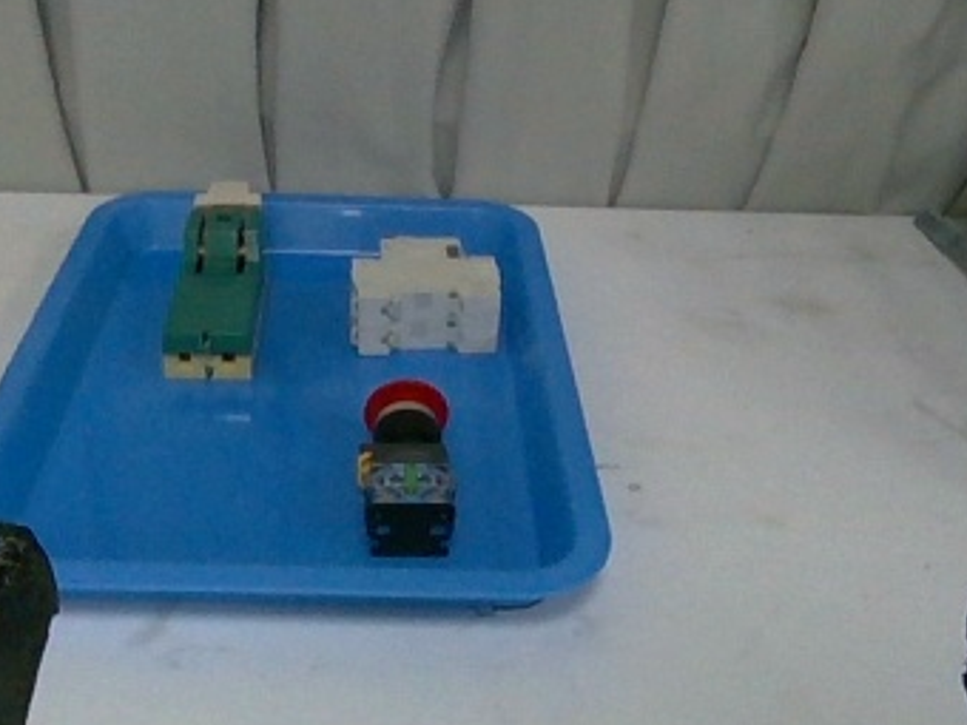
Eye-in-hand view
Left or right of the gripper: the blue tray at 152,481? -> left
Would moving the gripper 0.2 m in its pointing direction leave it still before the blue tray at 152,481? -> yes
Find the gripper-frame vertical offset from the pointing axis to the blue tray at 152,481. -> down 0.242 m
